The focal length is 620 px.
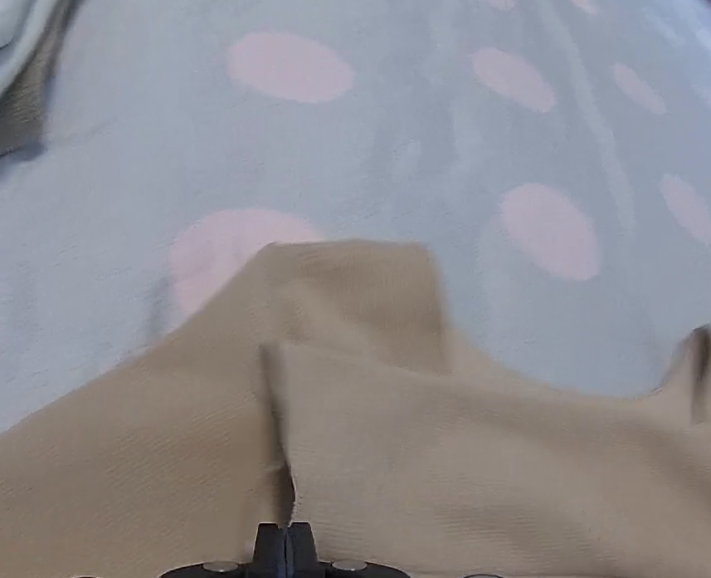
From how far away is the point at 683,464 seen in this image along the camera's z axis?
10.60 inches

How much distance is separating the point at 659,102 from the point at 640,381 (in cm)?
35.5

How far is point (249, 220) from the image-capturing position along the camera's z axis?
0.269m

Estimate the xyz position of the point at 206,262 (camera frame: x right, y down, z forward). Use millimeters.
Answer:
(-61, -12, 249)

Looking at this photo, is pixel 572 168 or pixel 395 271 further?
pixel 572 168

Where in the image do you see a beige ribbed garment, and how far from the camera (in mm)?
(492, 451), 229 mm

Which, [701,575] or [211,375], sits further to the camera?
[701,575]

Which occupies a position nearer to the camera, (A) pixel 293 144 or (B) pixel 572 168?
(A) pixel 293 144

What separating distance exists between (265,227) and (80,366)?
102 mm

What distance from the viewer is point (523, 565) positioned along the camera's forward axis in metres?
0.207

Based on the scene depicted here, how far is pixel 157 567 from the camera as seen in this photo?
170 millimetres

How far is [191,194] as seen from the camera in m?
0.265

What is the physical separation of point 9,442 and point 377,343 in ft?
0.469

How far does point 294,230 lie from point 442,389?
9.8 centimetres

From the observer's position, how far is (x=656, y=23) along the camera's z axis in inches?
27.59

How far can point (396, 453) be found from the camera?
0.692 ft

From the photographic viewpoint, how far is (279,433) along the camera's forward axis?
20.3cm

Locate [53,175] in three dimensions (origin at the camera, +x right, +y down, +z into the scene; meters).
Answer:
(-0.129, -0.053, 0.244)
